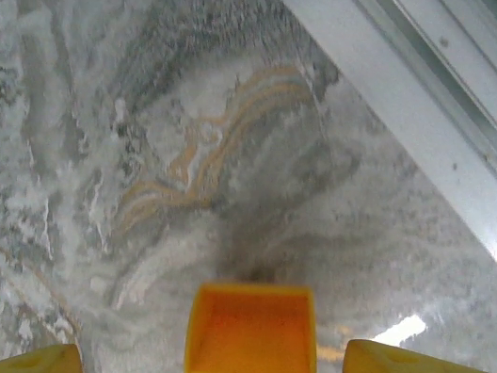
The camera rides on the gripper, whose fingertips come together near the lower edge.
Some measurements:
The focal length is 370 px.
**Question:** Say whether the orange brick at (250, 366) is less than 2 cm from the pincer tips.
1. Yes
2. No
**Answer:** 1

